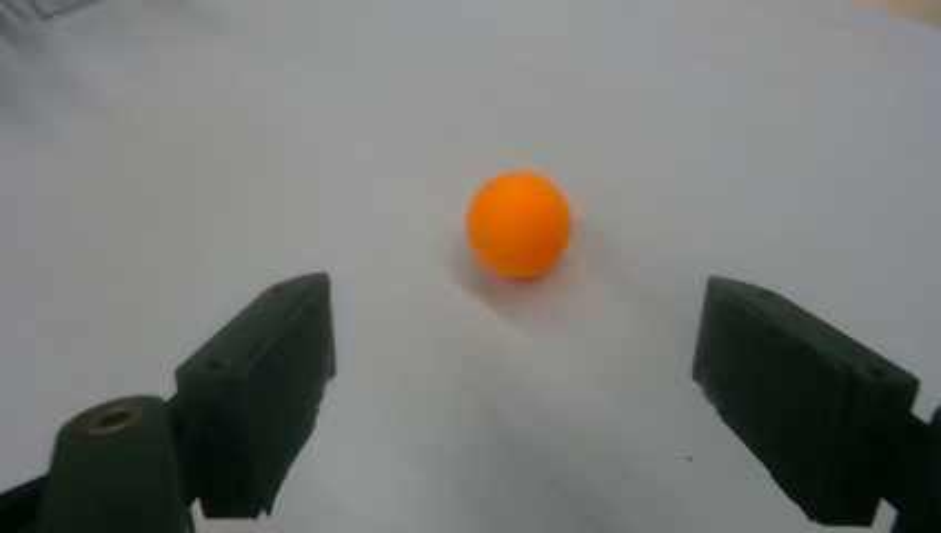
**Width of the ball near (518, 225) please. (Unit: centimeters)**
3.9 cm

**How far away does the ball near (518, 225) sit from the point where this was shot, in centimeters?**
17.4 cm

